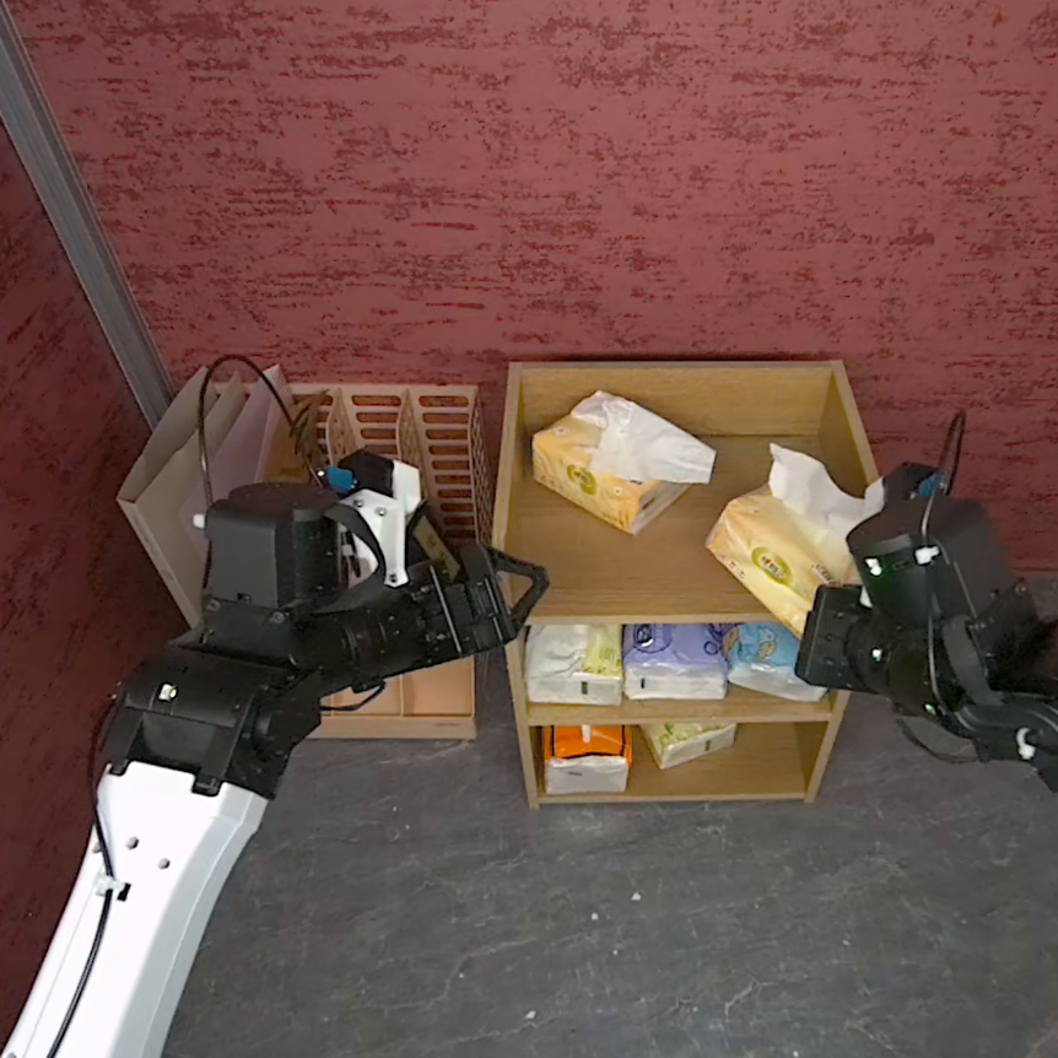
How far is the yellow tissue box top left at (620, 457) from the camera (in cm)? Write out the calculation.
Real span ≈ 13.2 cm
Edge pixels: (582, 400), (657, 514)
Span in the image = √((657 - 582)² + (514 - 400)²) = 136 px
Focal length ≈ 890 px
Depth = focal length × real span / span in the image = 890 × 13.2 / 136 = 86.4 cm
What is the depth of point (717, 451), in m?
0.784
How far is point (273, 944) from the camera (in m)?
0.903
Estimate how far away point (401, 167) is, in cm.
85.4
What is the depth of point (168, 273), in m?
0.943
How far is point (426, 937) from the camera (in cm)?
91.1
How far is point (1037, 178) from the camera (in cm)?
86.4
